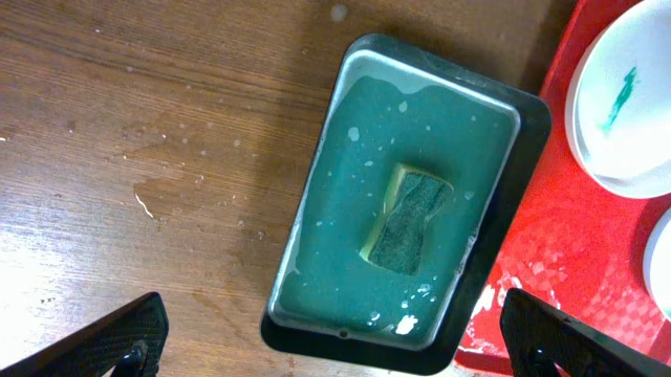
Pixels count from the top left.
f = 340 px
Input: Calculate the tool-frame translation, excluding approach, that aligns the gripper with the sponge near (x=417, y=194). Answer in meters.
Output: right by 0.071 m, down by 0.064 m
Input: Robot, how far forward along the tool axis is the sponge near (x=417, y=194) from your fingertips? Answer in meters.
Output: 0.198 m
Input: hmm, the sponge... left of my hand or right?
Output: right
